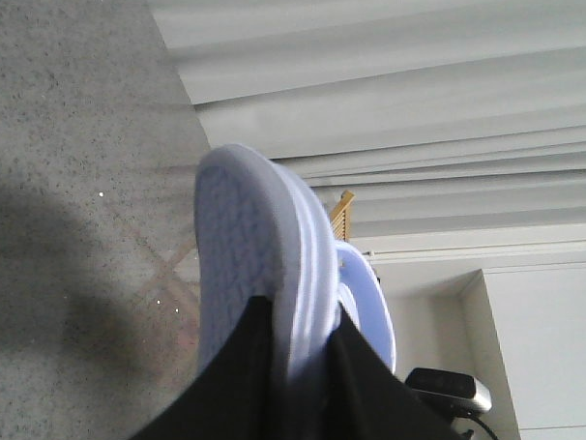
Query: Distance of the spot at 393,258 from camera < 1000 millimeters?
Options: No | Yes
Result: No
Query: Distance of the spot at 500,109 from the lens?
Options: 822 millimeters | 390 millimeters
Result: 822 millimeters
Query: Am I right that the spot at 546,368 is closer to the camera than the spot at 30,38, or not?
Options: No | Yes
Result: No
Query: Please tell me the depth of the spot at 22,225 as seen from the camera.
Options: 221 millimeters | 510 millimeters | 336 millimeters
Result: 336 millimeters
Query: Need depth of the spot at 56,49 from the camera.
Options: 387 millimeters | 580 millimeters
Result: 387 millimeters
